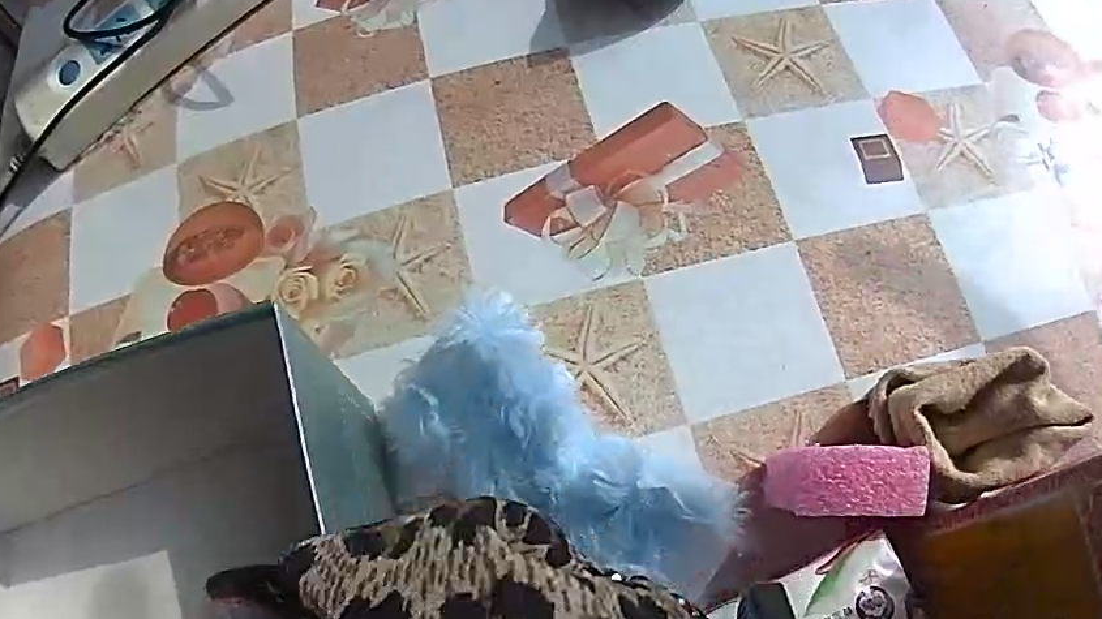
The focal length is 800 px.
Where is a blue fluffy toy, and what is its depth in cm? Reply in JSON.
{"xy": [483, 415], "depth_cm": 25.9}
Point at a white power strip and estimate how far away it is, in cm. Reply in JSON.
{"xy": [106, 73], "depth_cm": 30.5}
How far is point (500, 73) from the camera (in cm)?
34.6
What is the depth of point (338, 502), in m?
0.214
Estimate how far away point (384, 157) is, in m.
0.334
